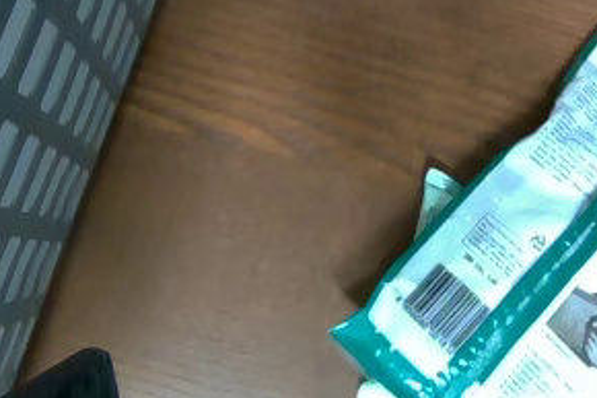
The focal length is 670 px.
### Is the barcode located at (445, 306) small enough across to fit a 2 cm opening?
(A) Yes
(B) No
(B) No

### Need depth of the barcode located at (445, 306) from the camera.
(A) 127.4 cm
(B) 34.4 cm
(C) 17.9 cm
(D) 66.2 cm
(B) 34.4 cm

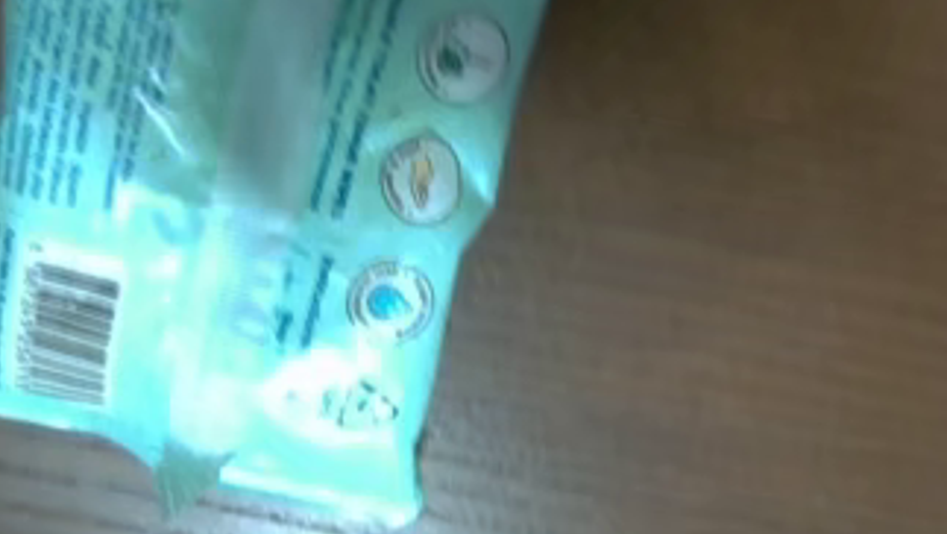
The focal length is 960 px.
### Need depth of the small barcode from the camera.
(A) 14.1 cm
(B) 7.9 cm
(A) 14.1 cm

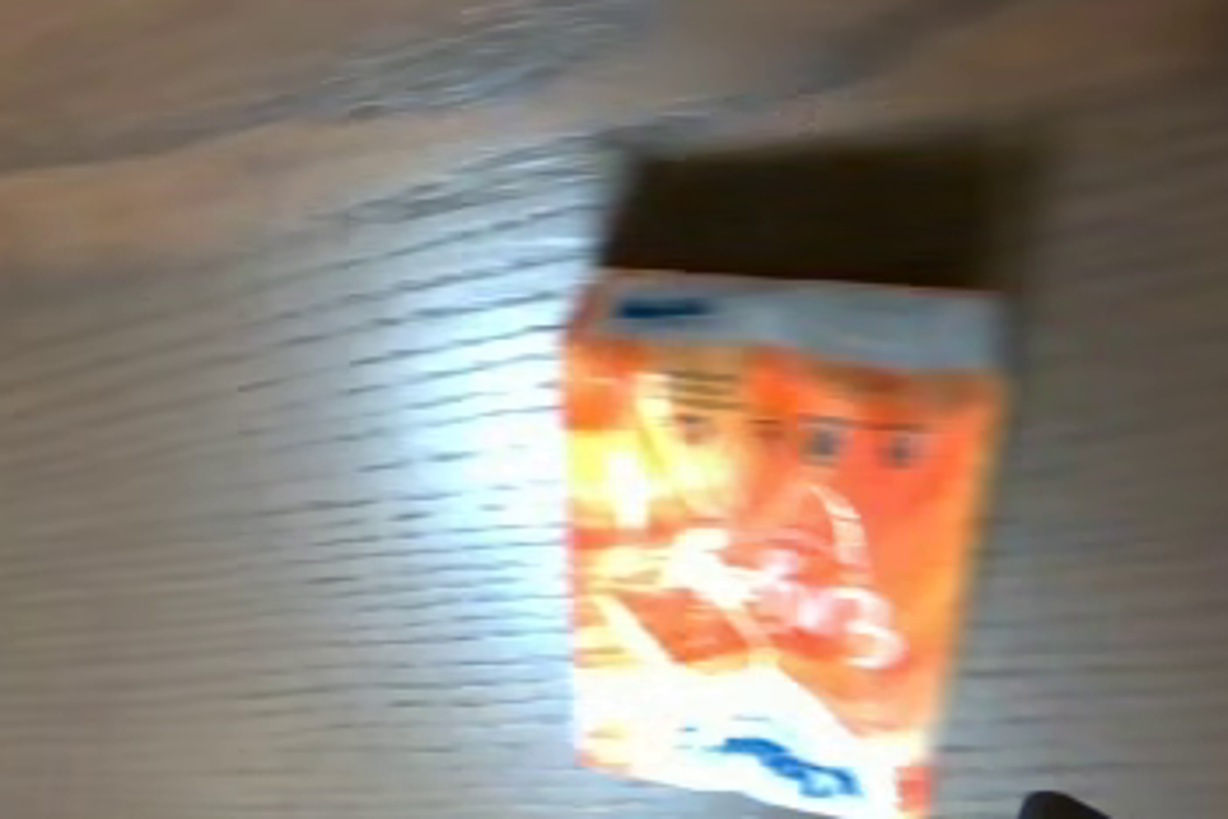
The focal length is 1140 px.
### Need depth of the orange box located at (785, 407) from the camera.
(A) 20.4 cm
(B) 31.7 cm
(C) 13.1 cm
(C) 13.1 cm

